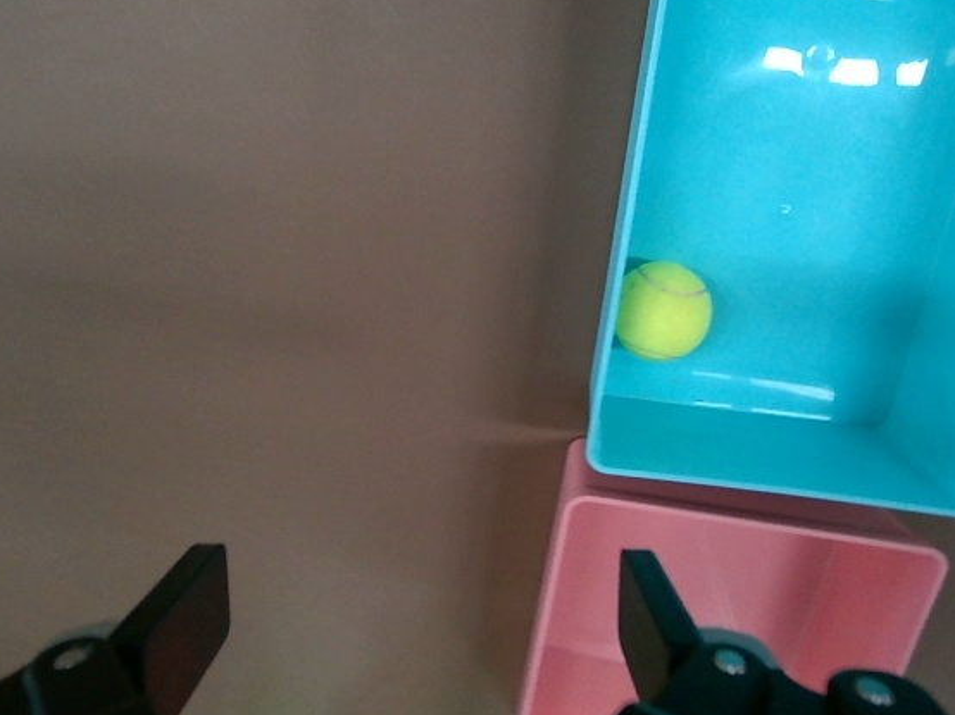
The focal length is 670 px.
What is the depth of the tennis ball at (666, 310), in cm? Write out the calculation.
Physical size ≈ 6.7 cm
Endpoints: (656, 360), (676, 262)
Size in pixels = √((676 - 656)² + (360 - 262)²) = 100 px
Depth = focal length × physical size / size in pixels = 670 × 6.7 / 100 = 44.9 cm
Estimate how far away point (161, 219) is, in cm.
47.7
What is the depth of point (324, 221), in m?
0.467
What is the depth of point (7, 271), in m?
0.500
